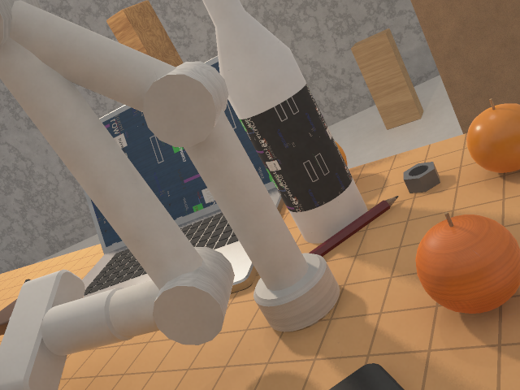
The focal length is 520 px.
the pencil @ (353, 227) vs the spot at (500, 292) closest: The spot at (500, 292)
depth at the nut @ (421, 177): 20 inches
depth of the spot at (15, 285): 40 inches
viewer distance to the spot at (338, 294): 17 inches
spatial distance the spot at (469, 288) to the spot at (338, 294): 5 inches
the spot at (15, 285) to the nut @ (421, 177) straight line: 33 inches
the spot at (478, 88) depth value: 67 inches
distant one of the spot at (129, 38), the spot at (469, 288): The spot at (129, 38)
